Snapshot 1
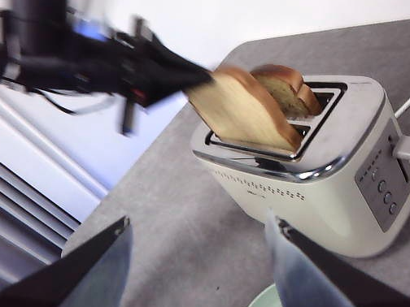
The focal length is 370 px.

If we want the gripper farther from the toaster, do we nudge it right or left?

left

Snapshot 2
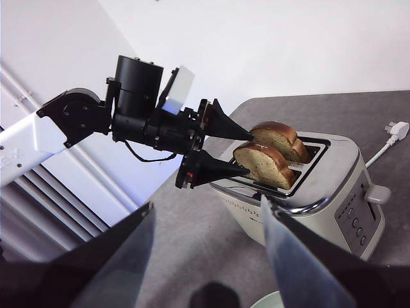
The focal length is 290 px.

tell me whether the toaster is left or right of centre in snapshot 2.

right

